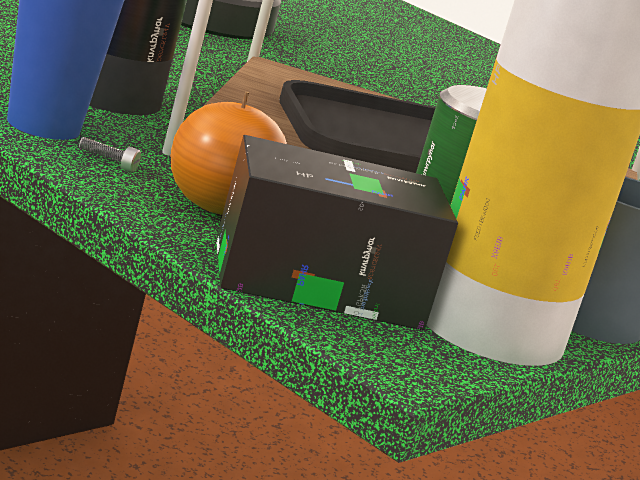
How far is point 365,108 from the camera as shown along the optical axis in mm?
1284

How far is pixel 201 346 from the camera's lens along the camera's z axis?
122.56 inches

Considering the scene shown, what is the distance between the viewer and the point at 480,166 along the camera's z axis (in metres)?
0.902

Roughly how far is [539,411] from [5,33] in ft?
1.856

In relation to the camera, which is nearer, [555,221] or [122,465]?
[555,221]

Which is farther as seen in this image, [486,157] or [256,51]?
[256,51]

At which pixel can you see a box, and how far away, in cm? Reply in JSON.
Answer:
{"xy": [334, 233], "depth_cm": 90.3}

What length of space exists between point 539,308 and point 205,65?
51.2 centimetres

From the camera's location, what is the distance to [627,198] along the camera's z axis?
1023 millimetres

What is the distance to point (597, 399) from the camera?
97.1cm

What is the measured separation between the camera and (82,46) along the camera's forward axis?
3.421ft

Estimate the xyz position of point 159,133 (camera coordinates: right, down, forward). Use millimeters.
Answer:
(-111, -74, 1138)

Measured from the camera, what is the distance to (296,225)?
89.9 centimetres

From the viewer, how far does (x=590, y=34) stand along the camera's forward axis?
85.4 centimetres

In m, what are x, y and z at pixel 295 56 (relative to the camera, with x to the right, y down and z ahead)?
(-0.022, -0.161, 1.444)

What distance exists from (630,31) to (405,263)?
0.177 m

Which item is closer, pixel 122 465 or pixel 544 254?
pixel 544 254

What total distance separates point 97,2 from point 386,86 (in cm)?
44.5
